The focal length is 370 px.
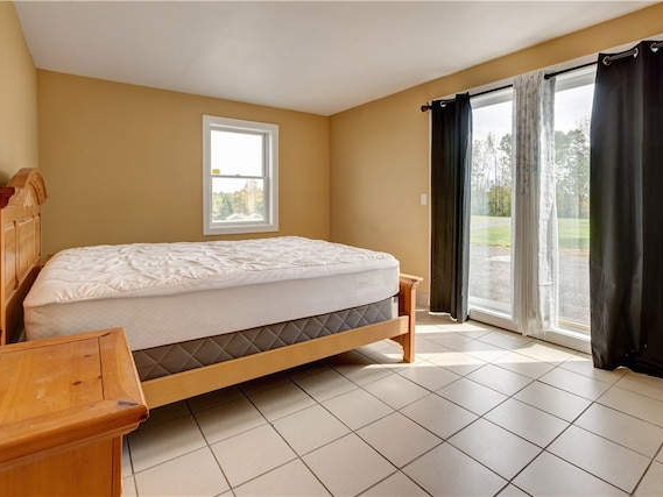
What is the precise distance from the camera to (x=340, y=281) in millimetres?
2268

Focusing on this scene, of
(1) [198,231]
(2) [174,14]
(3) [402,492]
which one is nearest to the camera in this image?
(3) [402,492]

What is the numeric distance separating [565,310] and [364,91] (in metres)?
2.94

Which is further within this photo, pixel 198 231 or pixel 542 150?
pixel 198 231

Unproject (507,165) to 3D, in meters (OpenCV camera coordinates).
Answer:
(1.56, -0.73, 3.31)

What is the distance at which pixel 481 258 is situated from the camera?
3586mm

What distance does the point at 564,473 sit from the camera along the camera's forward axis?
5.05 feet

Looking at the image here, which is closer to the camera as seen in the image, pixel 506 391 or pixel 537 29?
pixel 506 391

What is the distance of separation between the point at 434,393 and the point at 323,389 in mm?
654

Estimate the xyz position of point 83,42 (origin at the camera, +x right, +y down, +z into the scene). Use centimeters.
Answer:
(-193, -160, 289)

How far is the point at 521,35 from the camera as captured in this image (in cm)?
281

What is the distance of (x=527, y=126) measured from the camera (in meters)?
2.98

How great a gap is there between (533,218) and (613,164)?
2.12 ft

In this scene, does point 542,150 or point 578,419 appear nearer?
point 578,419

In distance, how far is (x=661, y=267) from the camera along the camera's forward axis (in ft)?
7.66

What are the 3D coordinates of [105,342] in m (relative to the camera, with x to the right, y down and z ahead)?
(-0.80, 0.33, 1.31)

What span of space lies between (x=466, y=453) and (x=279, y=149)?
4.06m

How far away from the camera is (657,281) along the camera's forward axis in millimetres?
2351

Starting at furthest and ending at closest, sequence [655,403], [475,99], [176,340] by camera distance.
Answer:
1. [475,99]
2. [655,403]
3. [176,340]

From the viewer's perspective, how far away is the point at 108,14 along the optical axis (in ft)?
8.16

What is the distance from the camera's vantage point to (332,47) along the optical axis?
2.99 metres

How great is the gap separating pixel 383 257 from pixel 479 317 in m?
1.56

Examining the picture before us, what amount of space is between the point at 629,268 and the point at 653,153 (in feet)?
2.43
